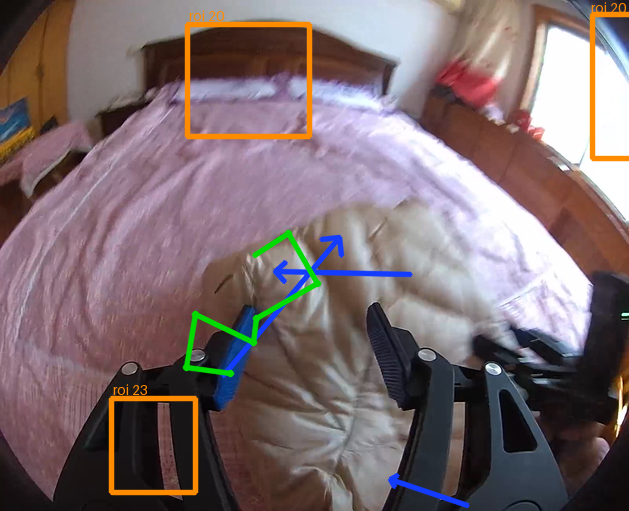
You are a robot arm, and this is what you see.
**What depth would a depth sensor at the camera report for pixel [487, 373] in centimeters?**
Roughly 5.5 cm

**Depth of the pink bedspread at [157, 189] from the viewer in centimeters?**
Roughly 37.8 cm

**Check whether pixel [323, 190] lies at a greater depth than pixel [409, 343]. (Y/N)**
Y

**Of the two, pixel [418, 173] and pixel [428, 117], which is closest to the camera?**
Pixel [418, 173]

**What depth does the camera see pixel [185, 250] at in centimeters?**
Roughly 28.4 cm

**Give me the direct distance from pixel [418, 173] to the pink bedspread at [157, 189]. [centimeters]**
Roughly 67.0 cm

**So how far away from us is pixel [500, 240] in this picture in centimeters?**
Roughly 45.0 cm

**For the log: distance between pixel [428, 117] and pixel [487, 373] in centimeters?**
Roughly 254.4 cm

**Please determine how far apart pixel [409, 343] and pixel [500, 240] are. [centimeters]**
Roughly 56.0 cm

